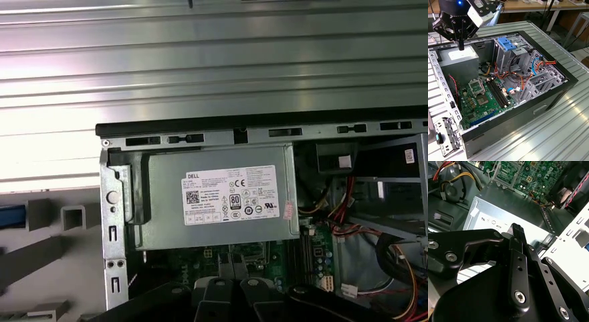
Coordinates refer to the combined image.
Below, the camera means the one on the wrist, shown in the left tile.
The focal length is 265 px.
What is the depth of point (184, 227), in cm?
21.2
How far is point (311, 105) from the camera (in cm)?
38.5
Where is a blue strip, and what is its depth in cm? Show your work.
Pixel: (10, 214)
Edges: (12, 206), (13, 227)
Apparent span = √((13 − 12)² + (227 − 206)²) = 21 px
Actual span ≈ 2.4 cm
Depth = focal length × actual span ÷ apparent span = 265 × 2.4 ÷ 21 = 30.3 cm
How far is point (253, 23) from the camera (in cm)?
38.7
